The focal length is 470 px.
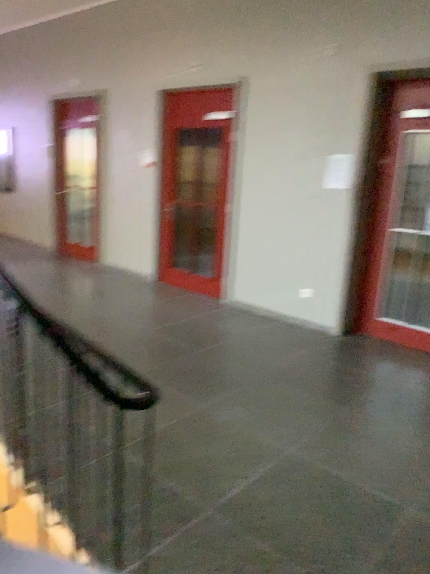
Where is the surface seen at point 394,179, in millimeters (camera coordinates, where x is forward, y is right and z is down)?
(4312, 1637, -920)

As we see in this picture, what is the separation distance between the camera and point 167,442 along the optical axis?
2.64 metres

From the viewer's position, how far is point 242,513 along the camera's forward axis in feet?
7.01

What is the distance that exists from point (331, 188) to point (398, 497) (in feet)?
9.85

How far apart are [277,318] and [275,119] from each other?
2.06m

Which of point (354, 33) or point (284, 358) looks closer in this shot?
point (284, 358)

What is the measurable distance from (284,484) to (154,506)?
2.15 ft

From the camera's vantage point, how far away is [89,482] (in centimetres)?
221

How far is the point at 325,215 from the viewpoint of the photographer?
15.3ft

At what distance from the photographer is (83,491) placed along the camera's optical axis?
2137 mm

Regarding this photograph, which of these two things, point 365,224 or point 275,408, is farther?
point 365,224

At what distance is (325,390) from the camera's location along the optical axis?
339 cm

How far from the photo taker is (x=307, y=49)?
455cm

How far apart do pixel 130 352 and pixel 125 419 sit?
40.1 inches

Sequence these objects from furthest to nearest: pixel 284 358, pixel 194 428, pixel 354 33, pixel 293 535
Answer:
pixel 354 33 > pixel 284 358 > pixel 194 428 > pixel 293 535

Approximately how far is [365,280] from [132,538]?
336cm

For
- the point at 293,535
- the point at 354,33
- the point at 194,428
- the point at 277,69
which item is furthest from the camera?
the point at 277,69

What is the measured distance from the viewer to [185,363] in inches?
145

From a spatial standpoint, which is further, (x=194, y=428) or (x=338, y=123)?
(x=338, y=123)

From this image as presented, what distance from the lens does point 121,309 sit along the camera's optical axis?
16.1 ft

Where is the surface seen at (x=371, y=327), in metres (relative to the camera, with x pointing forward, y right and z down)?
(4.61, 1.53, 0.45)

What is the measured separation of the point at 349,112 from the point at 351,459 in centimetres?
313

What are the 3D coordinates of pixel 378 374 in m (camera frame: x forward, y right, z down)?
(3.71, 1.29, 0.73)
